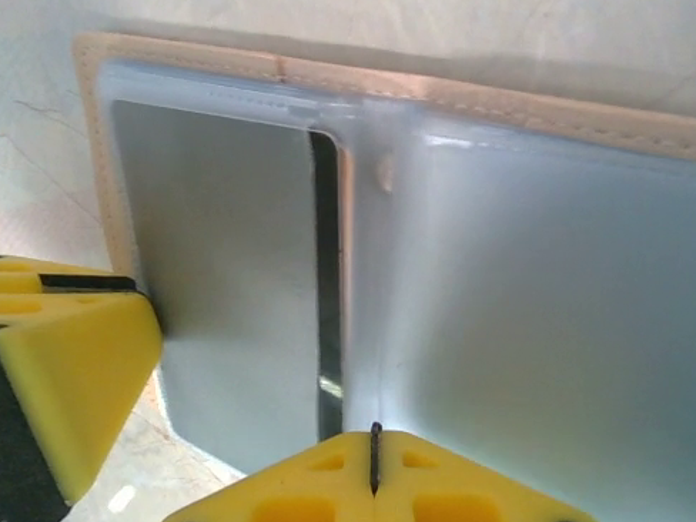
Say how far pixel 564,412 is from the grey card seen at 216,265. 3.0 in.
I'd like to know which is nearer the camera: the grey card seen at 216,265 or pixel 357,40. Pixel 357,40.
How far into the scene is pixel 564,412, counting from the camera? 3.6 in.
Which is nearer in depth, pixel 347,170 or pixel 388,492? Pixel 388,492.
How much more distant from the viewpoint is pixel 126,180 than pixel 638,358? 2.3 in.
